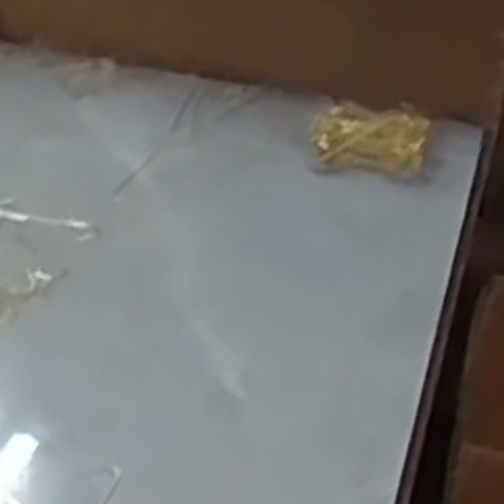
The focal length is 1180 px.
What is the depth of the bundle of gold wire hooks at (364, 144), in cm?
70.6
